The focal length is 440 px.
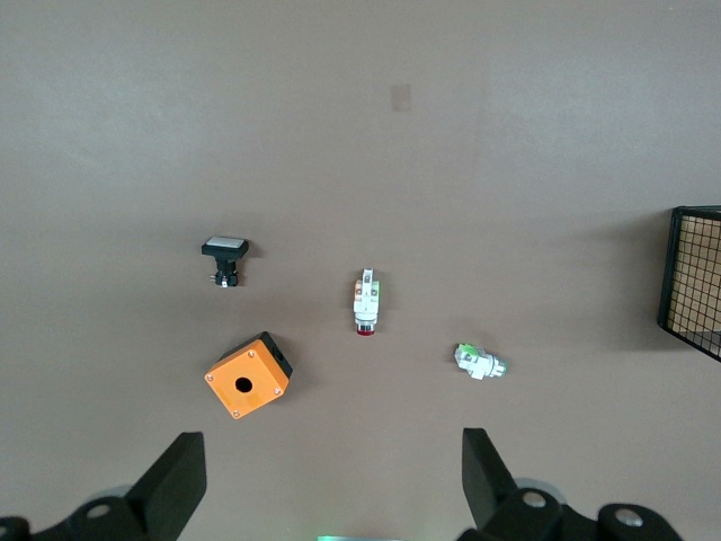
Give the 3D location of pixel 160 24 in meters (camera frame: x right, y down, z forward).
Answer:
(-0.237, -0.292, 0.503)

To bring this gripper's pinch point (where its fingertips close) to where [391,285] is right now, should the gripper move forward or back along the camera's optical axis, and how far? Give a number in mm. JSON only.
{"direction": "forward", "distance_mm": 407}

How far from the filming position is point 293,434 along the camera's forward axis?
0.633 m

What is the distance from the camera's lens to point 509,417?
61.2cm

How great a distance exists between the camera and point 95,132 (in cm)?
53.6

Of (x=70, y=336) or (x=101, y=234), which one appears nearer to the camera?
(x=101, y=234)

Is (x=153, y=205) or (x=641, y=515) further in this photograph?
(x=153, y=205)

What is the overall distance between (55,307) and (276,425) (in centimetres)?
34.7

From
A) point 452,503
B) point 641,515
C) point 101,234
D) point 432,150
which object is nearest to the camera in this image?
point 641,515

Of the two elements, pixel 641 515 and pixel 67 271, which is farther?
pixel 67 271

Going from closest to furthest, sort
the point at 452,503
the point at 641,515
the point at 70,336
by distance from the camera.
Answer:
the point at 641,515 → the point at 70,336 → the point at 452,503

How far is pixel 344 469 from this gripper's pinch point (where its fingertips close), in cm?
53.0

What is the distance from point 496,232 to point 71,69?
55.3cm

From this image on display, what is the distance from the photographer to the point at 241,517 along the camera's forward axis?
67.2 cm

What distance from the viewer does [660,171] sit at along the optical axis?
52.2 centimetres

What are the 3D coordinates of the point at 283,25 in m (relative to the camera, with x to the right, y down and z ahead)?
(-0.093, -0.287, 0.498)

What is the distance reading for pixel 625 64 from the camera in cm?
49.4

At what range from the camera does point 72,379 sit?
62.3 centimetres

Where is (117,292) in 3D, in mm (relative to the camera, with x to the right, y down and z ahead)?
(-334, 23, 588)

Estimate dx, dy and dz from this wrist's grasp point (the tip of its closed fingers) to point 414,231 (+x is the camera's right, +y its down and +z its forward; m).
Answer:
(0.073, -0.117, 0.388)

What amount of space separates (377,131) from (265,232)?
0.622 feet

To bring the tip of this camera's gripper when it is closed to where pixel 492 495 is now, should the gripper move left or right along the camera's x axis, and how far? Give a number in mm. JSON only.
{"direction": "right", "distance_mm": 44}

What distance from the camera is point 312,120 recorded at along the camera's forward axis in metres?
0.523

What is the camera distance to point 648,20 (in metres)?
0.482

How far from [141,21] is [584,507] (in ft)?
2.882

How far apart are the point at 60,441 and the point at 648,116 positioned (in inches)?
35.90

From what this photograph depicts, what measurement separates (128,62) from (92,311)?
0.328m
